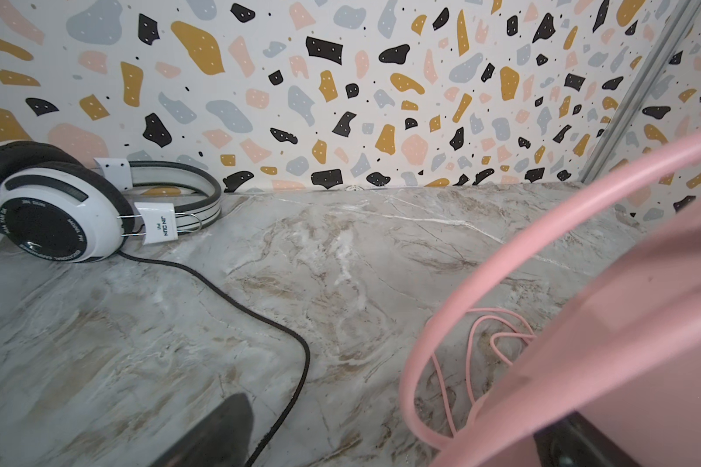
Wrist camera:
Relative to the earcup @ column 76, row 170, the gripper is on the right.
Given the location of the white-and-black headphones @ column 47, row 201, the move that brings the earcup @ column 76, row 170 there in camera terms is 4 mm to the left, 32 mm down and 22 mm back.
